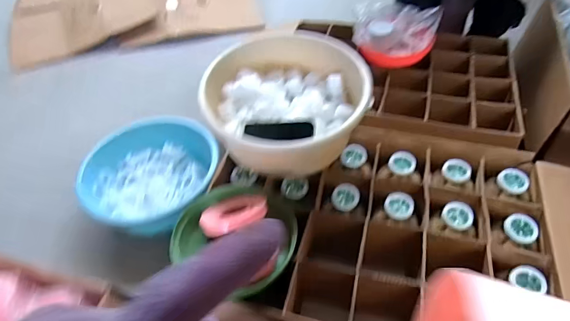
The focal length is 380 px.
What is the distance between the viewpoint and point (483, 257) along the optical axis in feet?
2.31

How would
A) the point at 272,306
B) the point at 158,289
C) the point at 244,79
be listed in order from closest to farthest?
1. the point at 158,289
2. the point at 272,306
3. the point at 244,79

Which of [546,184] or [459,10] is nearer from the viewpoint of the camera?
[546,184]

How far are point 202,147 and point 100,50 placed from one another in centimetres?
87.8

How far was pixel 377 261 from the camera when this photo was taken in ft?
2.68

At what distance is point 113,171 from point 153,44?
794 mm

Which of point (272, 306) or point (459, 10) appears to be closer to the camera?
point (272, 306)

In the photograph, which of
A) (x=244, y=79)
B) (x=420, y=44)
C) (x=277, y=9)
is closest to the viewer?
(x=244, y=79)

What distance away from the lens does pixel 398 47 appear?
1143 mm

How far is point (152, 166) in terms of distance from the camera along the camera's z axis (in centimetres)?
108.0

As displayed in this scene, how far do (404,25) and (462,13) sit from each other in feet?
1.09

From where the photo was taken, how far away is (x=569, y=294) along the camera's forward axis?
62.8cm

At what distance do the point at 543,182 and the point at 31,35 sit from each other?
1957 mm

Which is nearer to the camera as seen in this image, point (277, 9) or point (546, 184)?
point (546, 184)

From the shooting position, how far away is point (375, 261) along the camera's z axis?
2.688 ft

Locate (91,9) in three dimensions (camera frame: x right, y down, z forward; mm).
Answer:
(-889, -694, 1766)

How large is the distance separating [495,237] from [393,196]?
0.20 meters

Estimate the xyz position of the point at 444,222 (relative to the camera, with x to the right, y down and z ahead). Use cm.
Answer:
(31.7, 12.3, 76.4)

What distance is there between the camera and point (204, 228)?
0.72 metres

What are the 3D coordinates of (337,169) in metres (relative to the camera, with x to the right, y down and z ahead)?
(0.120, 0.021, 0.876)

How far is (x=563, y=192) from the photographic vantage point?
73.2 centimetres

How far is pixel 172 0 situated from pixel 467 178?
148.2 centimetres

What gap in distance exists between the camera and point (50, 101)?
1486 mm
